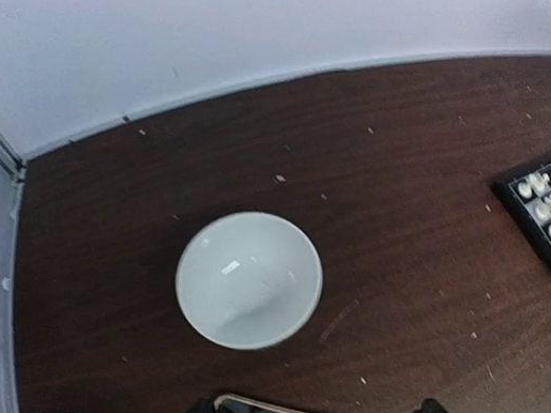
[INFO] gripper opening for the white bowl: 12 centimeters
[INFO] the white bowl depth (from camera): 33 centimeters
